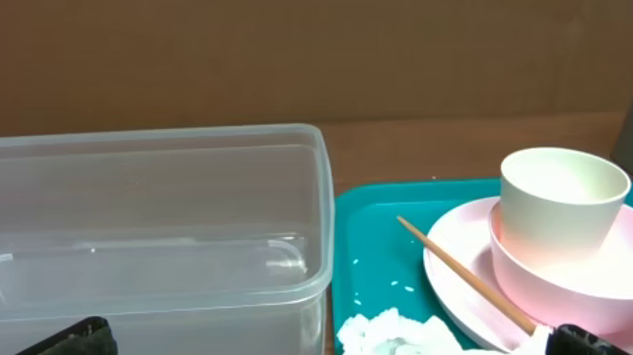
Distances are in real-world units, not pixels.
Judging from the image, how far is the spot at pixel (13, 24) from the spot at pixel (439, 18)?
=> The spot at pixel (13, 24) and the spot at pixel (439, 18) sit about 52.2 cm from each other.
Quick one: depth of the spot at pixel (401, 63)?
=> The spot at pixel (401, 63) appears at a camera distance of 58.0 cm.
how far is the spot at pixel (338, 13) from the spot at pixel (75, 348) in real life
=> Going straight from the spot at pixel (75, 348) to the spot at pixel (338, 13) covers 52.7 cm.
Checking: how far is the spot at pixel (450, 22) from the spot at pixel (401, 63)?
=> Straight-line distance, the spot at pixel (450, 22) to the spot at pixel (401, 63): 7.6 cm.
